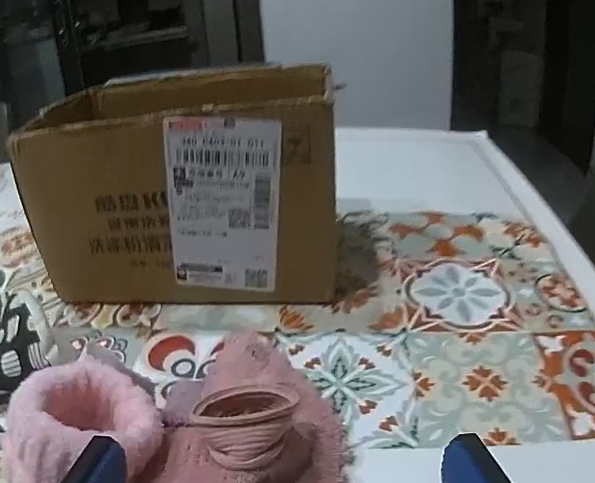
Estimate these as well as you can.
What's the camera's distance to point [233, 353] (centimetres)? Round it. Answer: roughly 29 centimetres
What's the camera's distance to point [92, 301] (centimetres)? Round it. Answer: roughly 37 centimetres
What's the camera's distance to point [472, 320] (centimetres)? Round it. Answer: roughly 33 centimetres
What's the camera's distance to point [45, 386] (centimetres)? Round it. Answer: roughly 19 centimetres
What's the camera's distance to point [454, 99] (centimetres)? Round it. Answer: roughly 149 centimetres
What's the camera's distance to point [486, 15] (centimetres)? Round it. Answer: roughly 334 centimetres
